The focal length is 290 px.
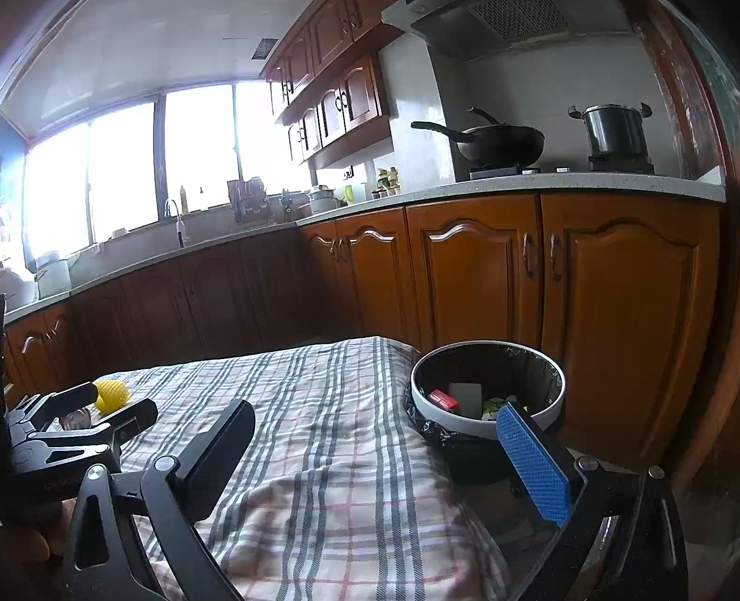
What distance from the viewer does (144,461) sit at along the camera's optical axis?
25.8cm

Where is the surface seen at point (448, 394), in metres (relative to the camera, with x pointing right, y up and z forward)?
(0.114, -0.135, 0.396)

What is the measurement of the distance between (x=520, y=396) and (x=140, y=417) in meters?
0.470

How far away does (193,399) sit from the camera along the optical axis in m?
0.417

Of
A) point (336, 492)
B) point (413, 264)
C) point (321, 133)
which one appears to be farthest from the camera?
point (321, 133)

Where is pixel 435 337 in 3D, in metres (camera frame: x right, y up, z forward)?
(0.229, -0.126, 0.985)

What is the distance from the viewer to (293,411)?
370 mm

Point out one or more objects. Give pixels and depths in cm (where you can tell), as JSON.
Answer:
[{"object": "pot", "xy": [615, 132]}, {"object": "white-rimmed trash bin", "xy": [488, 400]}, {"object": "wok", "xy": [500, 143], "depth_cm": 75.0}]

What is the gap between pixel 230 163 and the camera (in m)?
1.970

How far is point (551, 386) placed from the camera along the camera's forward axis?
0.325 metres

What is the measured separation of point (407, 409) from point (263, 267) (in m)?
1.448

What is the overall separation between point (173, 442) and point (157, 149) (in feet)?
7.676

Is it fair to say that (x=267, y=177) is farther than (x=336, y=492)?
Yes

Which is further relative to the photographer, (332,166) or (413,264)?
(332,166)

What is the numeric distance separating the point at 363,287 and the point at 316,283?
46.4 centimetres

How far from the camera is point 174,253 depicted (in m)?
1.275

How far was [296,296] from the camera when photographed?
170.8 centimetres

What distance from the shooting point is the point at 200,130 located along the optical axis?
1.772 metres
